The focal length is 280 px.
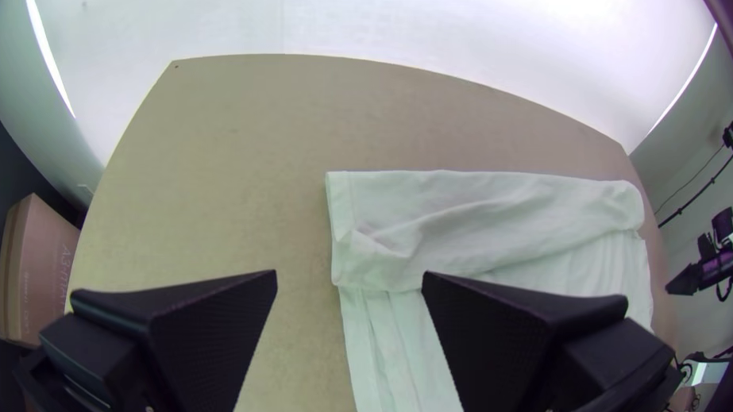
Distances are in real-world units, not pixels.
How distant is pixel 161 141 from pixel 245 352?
0.322 m

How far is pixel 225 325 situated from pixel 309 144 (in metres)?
0.266

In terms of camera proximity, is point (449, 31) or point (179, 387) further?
point (449, 31)

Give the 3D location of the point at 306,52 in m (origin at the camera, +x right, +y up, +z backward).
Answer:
(-0.100, 0.267, -0.415)

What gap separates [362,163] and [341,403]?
247mm

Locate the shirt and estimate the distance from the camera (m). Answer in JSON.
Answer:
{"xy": [480, 220], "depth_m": 0.288}

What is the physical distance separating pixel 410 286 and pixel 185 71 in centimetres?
46.4

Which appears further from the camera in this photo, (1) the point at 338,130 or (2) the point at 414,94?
(2) the point at 414,94

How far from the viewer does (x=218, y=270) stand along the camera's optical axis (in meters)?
0.218

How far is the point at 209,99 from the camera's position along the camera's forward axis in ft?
1.043

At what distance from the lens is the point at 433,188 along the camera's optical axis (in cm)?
30.6

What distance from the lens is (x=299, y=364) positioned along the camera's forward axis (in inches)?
7.65

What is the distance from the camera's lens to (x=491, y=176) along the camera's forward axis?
0.331 meters

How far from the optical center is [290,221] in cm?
25.7

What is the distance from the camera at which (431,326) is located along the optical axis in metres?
0.229

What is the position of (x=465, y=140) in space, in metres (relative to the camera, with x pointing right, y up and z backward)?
(0.143, 0.094, -0.368)

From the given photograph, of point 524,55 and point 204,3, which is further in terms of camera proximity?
point 524,55

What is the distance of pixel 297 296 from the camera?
8.80 inches
